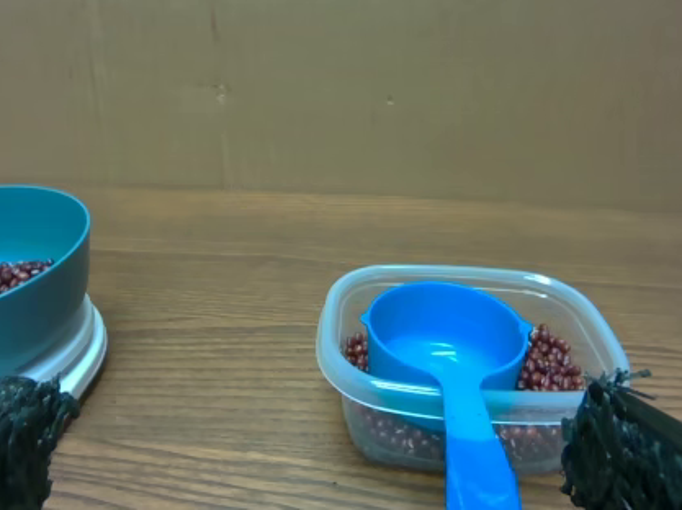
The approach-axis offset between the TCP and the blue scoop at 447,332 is 19.7cm.
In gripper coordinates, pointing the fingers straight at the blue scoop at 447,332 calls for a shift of 7.7cm right and 13.3cm down.
